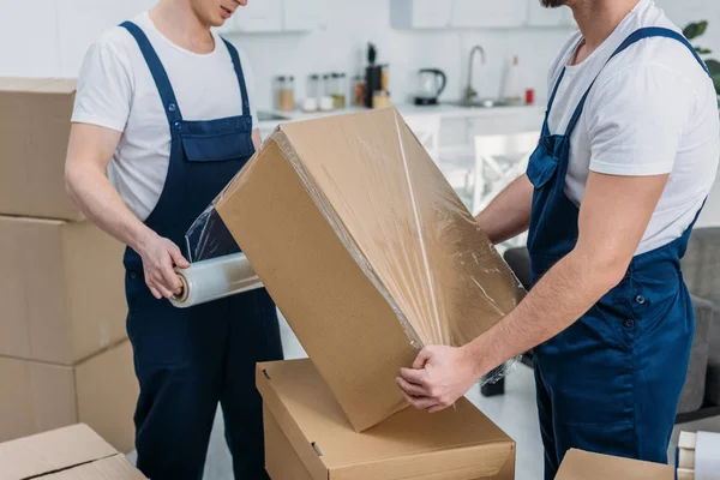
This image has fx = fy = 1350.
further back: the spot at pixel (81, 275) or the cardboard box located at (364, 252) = The spot at pixel (81, 275)
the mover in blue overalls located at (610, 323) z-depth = 2.75 m
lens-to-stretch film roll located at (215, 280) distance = 2.92 m
